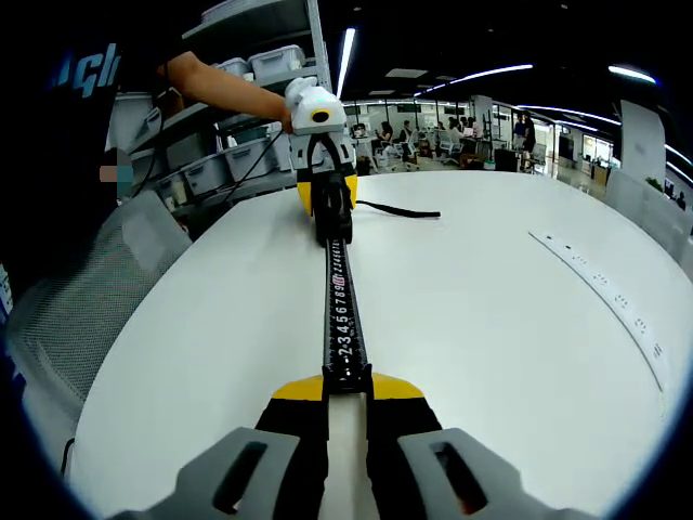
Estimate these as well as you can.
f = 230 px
Pixel 332,288 or pixel 494,192, farther from camera? Return JSON.

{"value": "pixel 494,192"}

Distance of pixel 455,109 from the lens? Use inches. Return JSON.

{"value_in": 175.5}

How much more remote from the camera is pixel 277,81 than pixel 407,289? Use inches. Return JSON.

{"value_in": 22.2}

